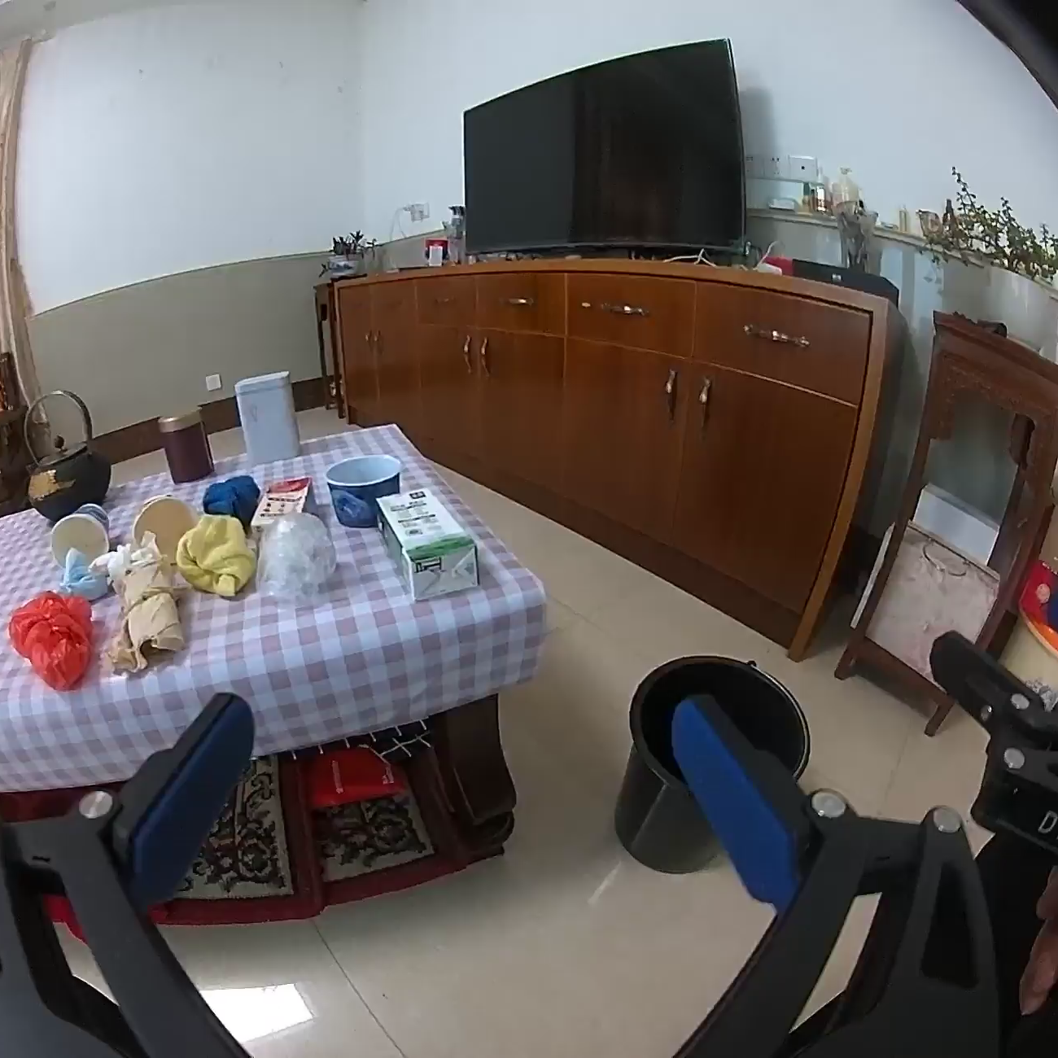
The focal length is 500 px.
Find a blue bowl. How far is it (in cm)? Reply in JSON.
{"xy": [362, 487], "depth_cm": 46.8}
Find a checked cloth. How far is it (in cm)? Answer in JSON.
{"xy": [327, 651], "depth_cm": 35.1}
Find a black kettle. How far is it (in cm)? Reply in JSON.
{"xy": [65, 472], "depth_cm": 54.3}
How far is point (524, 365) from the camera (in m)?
1.35
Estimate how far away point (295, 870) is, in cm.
49.6
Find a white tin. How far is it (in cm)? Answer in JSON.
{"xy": [268, 415], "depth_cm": 67.0}
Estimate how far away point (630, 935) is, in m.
0.48
